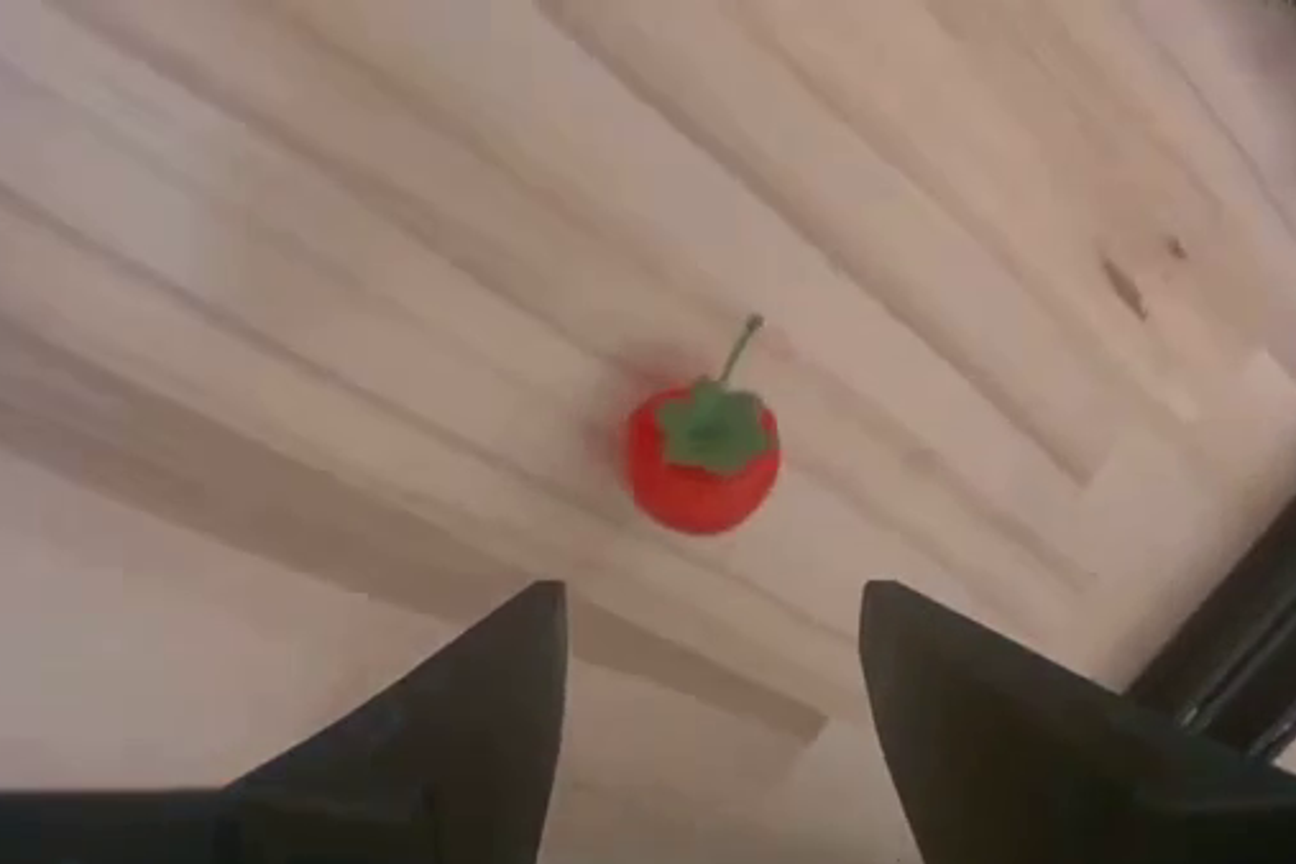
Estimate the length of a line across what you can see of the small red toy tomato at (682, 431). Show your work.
Actual size ≈ 3.6 cm
Opposite edges: (627, 440), (774, 418)
Size in the image = √((774 - 627)² + (440 - 418)²) = 149 px
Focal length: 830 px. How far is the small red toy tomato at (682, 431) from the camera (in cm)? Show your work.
Depth = focal length × actual size / size in the image = 830 × 3.6 / 149 = 20.1 cm
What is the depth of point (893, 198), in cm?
21.8
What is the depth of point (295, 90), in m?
0.170
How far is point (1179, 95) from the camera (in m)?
0.231
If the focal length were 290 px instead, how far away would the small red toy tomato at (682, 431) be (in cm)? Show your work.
Depth = focal length × actual size / size in the image = 290 × 3.6 / 149 = 7.0 cm
